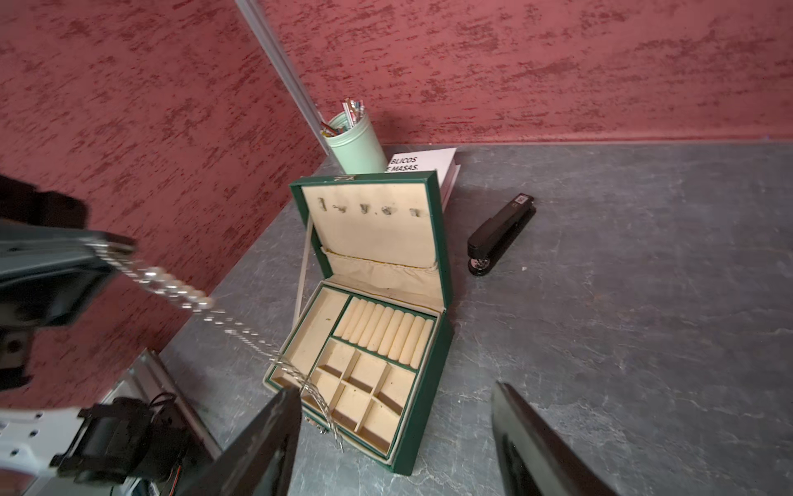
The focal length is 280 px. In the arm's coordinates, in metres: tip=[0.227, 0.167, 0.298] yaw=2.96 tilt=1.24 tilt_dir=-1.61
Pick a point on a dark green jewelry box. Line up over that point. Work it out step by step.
Dark green jewelry box: at (424, 387)
Spot straight below the gripper: (495, 480)
Offset right in the image ≈ -0.060 m
Offset up in the image ≈ 0.082 m
Image right, in the arm's axes = (cos(yaw), sin(yaw)) = (cos(2.96), sin(2.96)) = (-0.984, 0.181)
Image up, in the arm's axes = (-sin(yaw), cos(yaw)) = (-0.181, -0.984)
Move = offset right · image right + offset up · image up = -0.060 · (-0.984, 0.181) + 0.082 · (-0.181, -0.984) = (0.044, -0.092) m
New position = tip + move = (0.227, 0.167) + (0.044, -0.092) = (0.271, 0.075) m
Length of the move = √(0.044² + (-0.092)²) = 0.102 m
Lined up already (within 0.02 m)? 0.102 ≥ 0.02, so no
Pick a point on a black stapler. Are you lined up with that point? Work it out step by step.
Black stapler: at (502, 232)
Spot straight below the gripper: (495, 480)
Offset right in the image ≈ 0.083 m
Offset up in the image ≈ 0.280 m
Image right, in the arm's axes = (cos(yaw), sin(yaw)) = (cos(2.96), sin(2.96)) = (-0.984, 0.181)
Image up, in the arm's axes = (-sin(yaw), cos(yaw)) = (-0.181, -0.984)
Move = offset right · image right + offset up · image up = 0.083 · (-0.984, 0.181) + 0.280 · (-0.181, -0.984) = (-0.132, -0.260) m
New position = tip + move = (0.227, 0.167) + (-0.132, -0.260) = (0.095, -0.093) m
Length of the move = √((-0.132)² + (-0.260)²) = 0.292 m
Lined up (within 0.02 m)? 0.292 ≥ 0.02, so no
